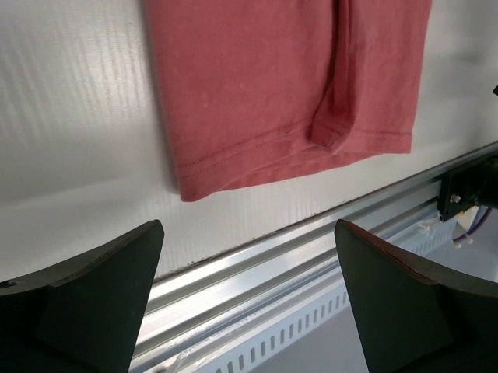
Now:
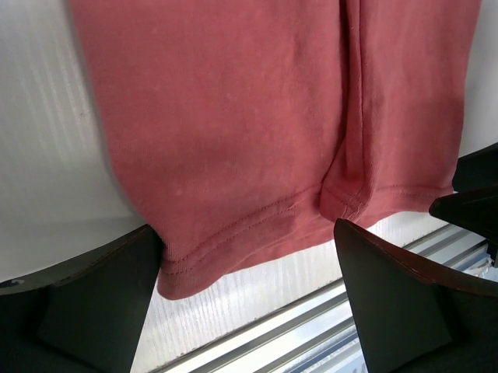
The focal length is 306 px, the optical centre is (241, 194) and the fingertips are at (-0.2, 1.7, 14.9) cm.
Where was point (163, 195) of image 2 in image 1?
[192, 104]
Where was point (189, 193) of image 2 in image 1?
[212, 106]
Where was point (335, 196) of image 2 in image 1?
[325, 126]
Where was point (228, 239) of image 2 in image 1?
[239, 153]
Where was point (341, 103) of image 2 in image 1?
[331, 47]
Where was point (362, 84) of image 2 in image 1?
[349, 29]
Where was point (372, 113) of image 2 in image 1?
[356, 54]
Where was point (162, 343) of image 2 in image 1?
[177, 247]
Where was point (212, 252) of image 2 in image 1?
[225, 160]
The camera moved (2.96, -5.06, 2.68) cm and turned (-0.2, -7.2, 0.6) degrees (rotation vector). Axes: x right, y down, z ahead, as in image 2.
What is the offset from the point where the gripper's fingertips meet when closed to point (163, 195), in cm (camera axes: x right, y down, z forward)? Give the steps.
Match in image 1: (192, 104)
Lens distortion: small
Without the rotation = (192, 104) rotated by (0.2, 7.2, -0.6) degrees = (230, 104)
Parallax in y = 104 − 195 = -91 px
Pixels from centre = 104 − 194 = -90 px
Depth = (focal length × move down − pixels from centre × move ahead) ÷ parallax = (306 × (-5.06) − (-90) × 2.68) ÷ (-91) = (-1548.36 − (-241.2)) ÷ (-91) = -1307.16 ÷ (-91) = 14.4 cm
Right of the camera = (x − centre x) × depth ÷ focal length = (163 − 241) × 14.4 ÷ 306 = -3.7 cm
Down from the camera = (y − centre y) × depth ÷ focal length = (195 − 194) × 14.4 ÷ 306 = 0.0 cm
Offset = (right, down, depth) − fingertips = (-3.7, 0.0, 14.4) − (-0.2, 1.7, 14.9) = (-3.5, -1.7, -0.5) cm
Between the fingers? maybe
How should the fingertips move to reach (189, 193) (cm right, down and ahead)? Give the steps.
Match in image 1: (212, 106)
Lens distortion: small
Without the rotation = (212, 106) rotated by (0.2, 7.2, -0.6) degrees = (250, 105)
Parallax in y = 105 − 193 = -88 px
Pixels from centre = 105 − 194 = -89 px
Depth = (focal length × move down − pixels from centre × move ahead) ÷ parallax = (306 × (-5.06) − (-89) × 2.68) ÷ (-88) = (-1548.36 − (-238.52)) ÷ (-88) = -1309.84 ÷ (-88) = 14.9 cm
Right of the camera = (x − centre x) × depth ÷ focal length = (189 − 241) × 14.9 ÷ 306 = -2.5 cm
Down from the camera = (y − centre y) × depth ÷ focal length = (193 − 194) × 14.9 ÷ 306 = 0.0 cm
Offset = (right, down, depth) − fingertips = (-2.5, 0.0, 14.9) − (-0.2, 1.7, 14.9) = (-2.3, -1.7, 0.0) cm
Between the fingers? maybe
